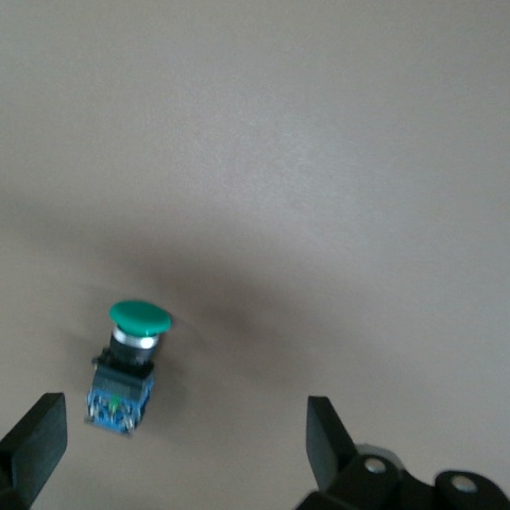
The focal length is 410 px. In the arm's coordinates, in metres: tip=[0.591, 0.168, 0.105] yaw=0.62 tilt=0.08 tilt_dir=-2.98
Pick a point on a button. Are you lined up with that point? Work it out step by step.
Button: at (128, 361)
Where the gripper would land: (211, 333)
Gap right in the picture ≈ -0.049 m
Gap up in the picture ≈ -0.010 m
Picture right, in the arm's axes = (cos(yaw), sin(yaw)) = (cos(0.62), sin(0.62)) = (0.814, 0.581)
Picture up, in the arm's axes = (-sin(yaw), cos(yaw)) = (-0.581, 0.814)
Move = gap right × picture right + gap up × picture up = -0.049 × (0.814, 0.581) + (-0.010) × (-0.581, 0.814) = (-0.034, -0.037) m
New position = tip + move = (0.591, 0.168) + (-0.034, -0.037) = (0.557, 0.131) m
Length of the move = √((-0.034)² + (-0.037)²) = 0.050 m
Lined up (within 0.02 m)? 0.050 ≥ 0.02, so no
